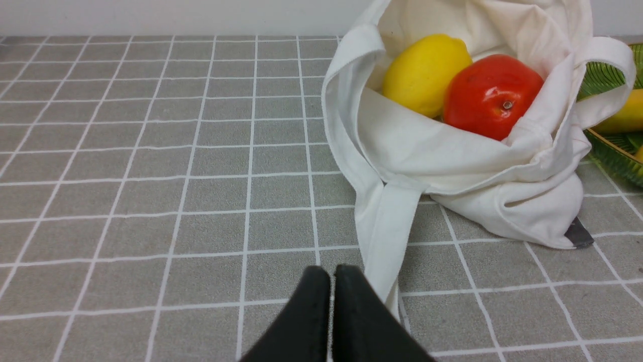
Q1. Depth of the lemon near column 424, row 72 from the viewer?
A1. 36.6 cm

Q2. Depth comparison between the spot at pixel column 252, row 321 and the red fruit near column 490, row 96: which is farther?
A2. The red fruit near column 490, row 96

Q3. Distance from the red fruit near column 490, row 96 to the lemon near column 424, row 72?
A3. 6.6 cm

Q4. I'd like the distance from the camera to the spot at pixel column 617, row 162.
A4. 33.4 cm

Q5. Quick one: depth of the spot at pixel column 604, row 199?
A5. 34.0 cm

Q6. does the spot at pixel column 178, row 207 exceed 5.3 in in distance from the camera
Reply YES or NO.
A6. YES

